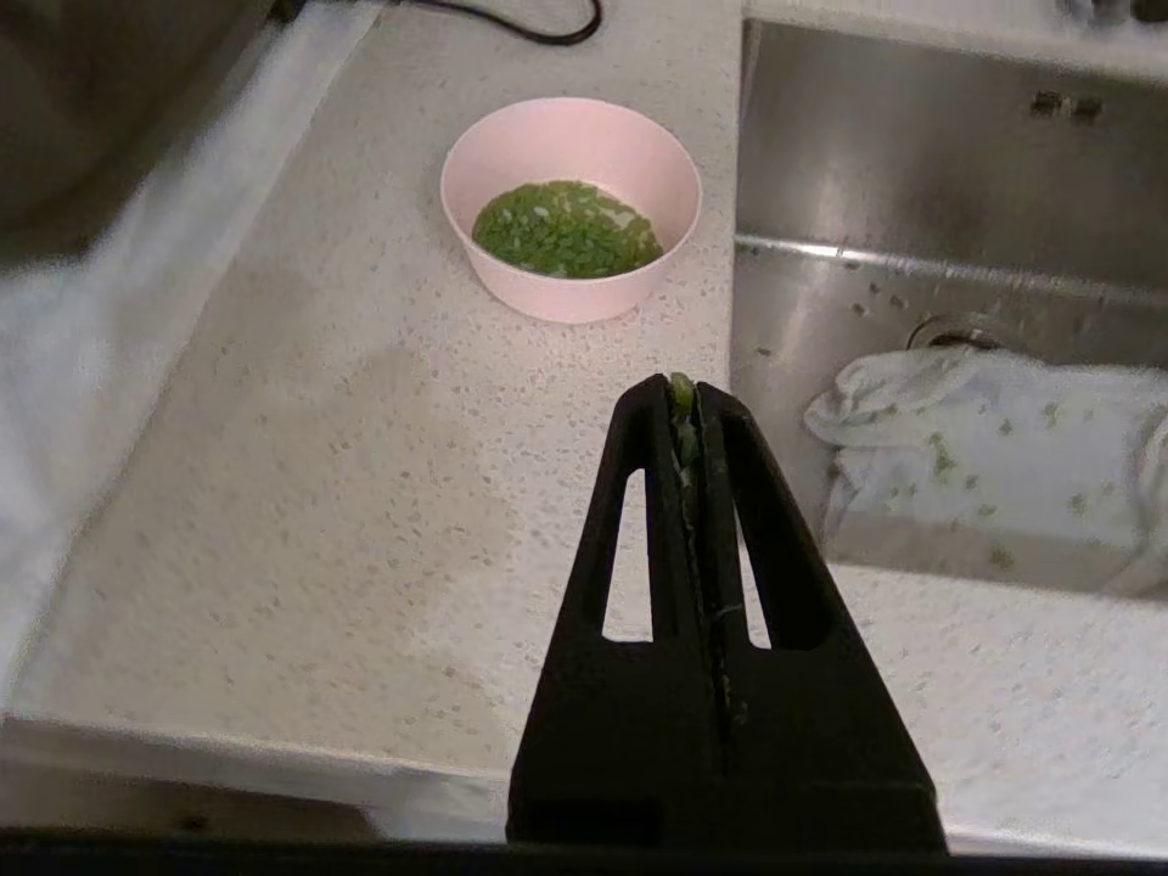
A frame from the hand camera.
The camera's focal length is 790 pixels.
What does the small pinkish bowl @ x=572, y=303 measure across?
a. 16 cm b. 12 cm
b
Compute the depth of the small pinkish bowl @ x=572, y=303 in camera coordinates.
a. 63 cm b. 18 cm c. 34 cm
c
